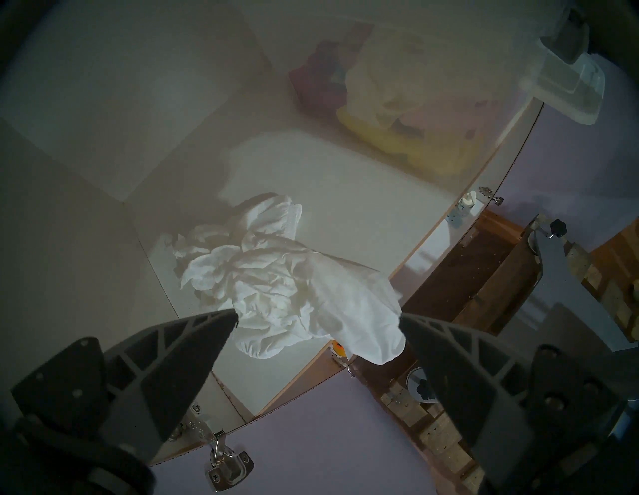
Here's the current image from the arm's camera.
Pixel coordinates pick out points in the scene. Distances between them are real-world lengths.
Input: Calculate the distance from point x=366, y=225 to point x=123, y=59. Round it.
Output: 50 cm.
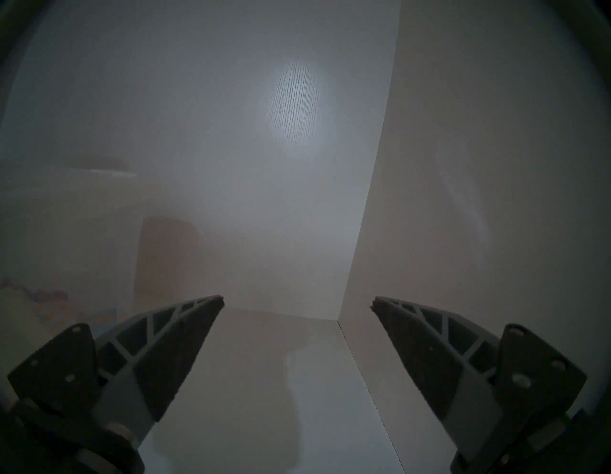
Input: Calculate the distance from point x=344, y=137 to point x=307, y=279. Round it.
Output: 29 cm.
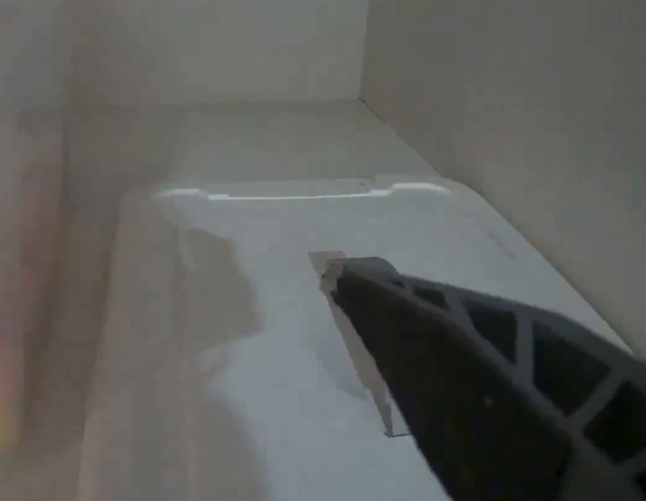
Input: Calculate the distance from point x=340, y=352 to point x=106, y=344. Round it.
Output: 13 cm.
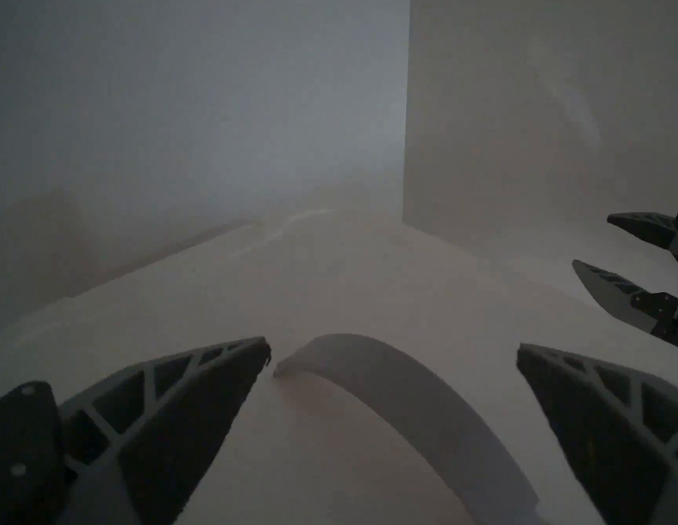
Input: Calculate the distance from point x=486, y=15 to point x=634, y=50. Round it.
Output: 19 cm.
